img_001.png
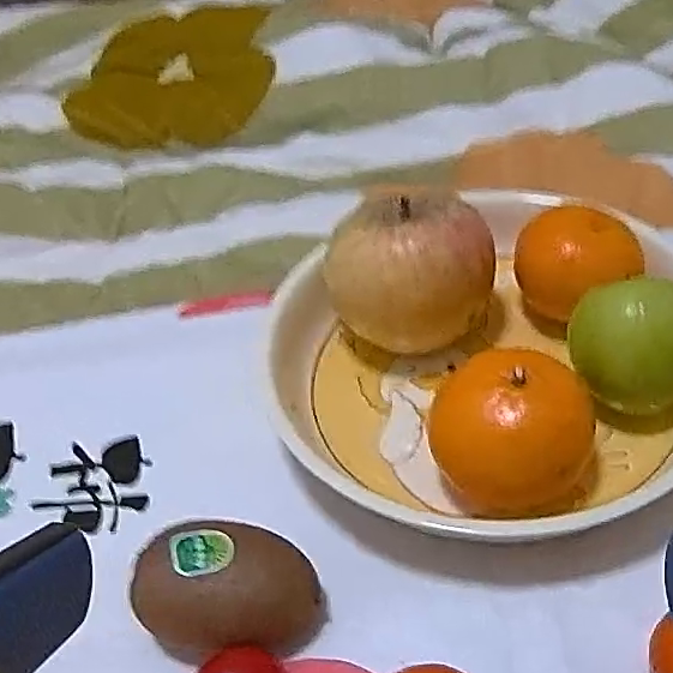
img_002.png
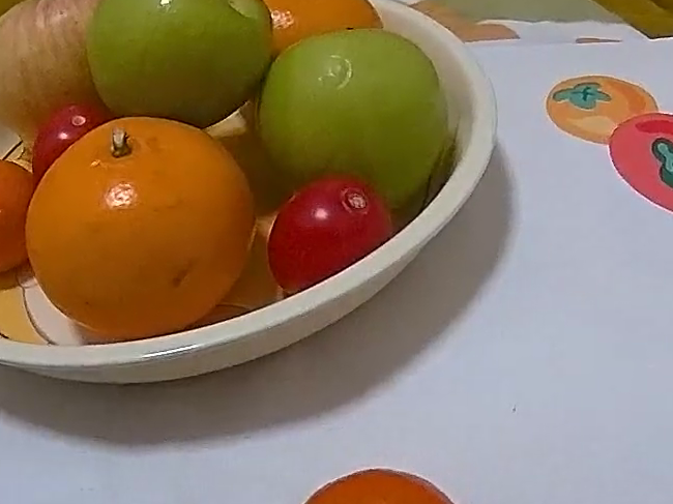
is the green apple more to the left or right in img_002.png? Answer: left
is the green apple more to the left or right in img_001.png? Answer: right
